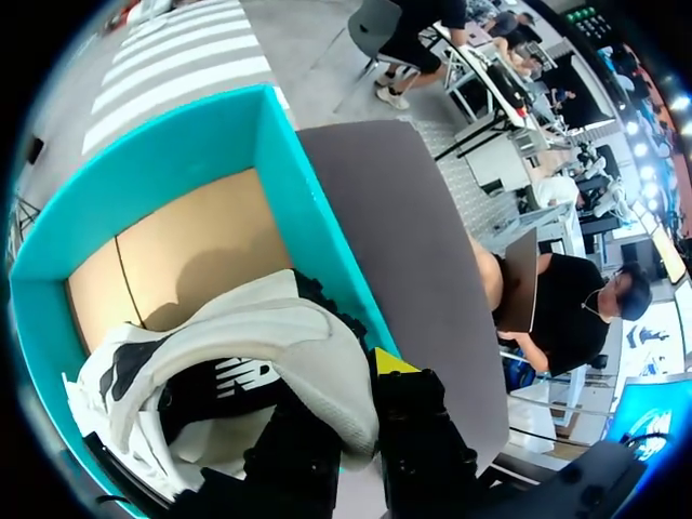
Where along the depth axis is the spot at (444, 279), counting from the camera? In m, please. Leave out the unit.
0.371
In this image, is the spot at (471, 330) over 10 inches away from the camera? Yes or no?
yes
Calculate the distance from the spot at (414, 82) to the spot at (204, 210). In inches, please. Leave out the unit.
64.9
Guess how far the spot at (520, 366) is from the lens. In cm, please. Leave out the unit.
148.4
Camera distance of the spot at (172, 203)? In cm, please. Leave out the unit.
19.2
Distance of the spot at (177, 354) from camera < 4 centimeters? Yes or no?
no
